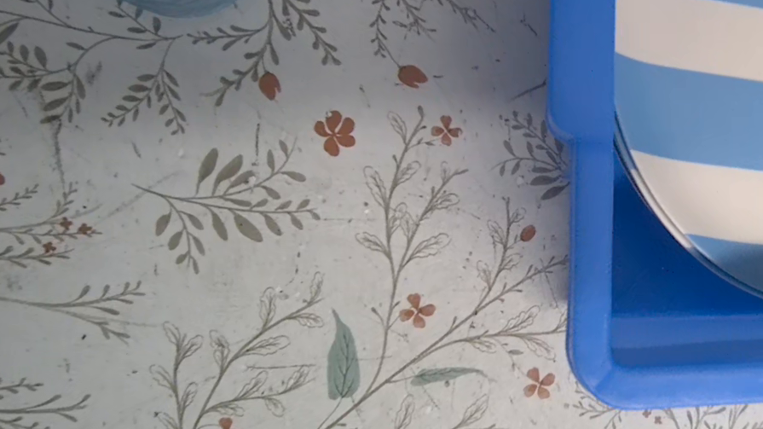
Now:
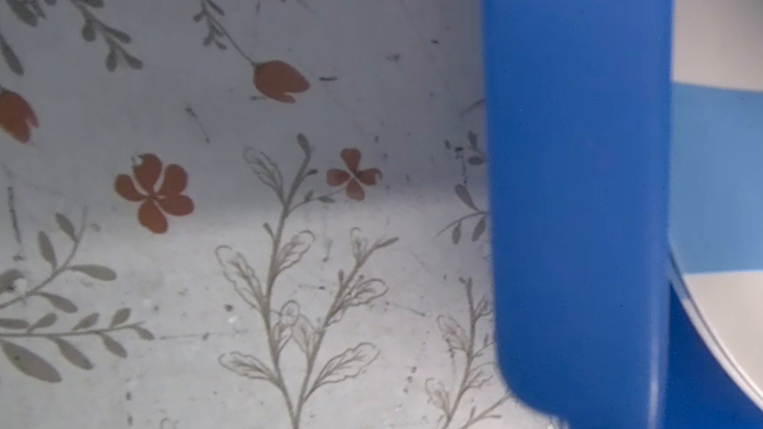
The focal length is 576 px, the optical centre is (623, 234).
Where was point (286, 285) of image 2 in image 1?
[400, 193]
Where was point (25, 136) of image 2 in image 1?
[272, 96]
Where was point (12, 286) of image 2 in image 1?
[247, 181]
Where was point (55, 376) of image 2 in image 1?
[259, 238]
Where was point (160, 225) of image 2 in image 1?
[335, 151]
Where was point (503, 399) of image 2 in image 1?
[524, 279]
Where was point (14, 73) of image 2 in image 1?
[273, 63]
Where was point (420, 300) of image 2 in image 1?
[478, 209]
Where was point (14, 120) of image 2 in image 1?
[268, 88]
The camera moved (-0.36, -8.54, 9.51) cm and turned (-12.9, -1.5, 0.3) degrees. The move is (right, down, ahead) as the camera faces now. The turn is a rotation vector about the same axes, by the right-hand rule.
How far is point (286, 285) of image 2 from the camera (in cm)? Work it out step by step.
In image 1: (400, 193)
Lens distortion: small
Corrected for the turn = (400, 193) rotated by (12.9, 1.5, -0.3) degrees = (408, 61)
Parallax in y = 61 - 285 = -224 px
Pixels from centre = 61 - 234 = -173 px
Depth = (focal length * move down - pixels from centre * move ahead) / parallax = (576 * (-8.54) - (-173) * 9.51) / (-224) = (-4919.04 - (-1645.23)) / (-224) = -3273.81 / (-224) = 14.6 cm
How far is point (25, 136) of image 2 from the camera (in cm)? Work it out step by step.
In image 1: (272, 96)
Lens distortion: small, but non-square pixels can throw off triangulation
Depth ≈ 13.3 cm
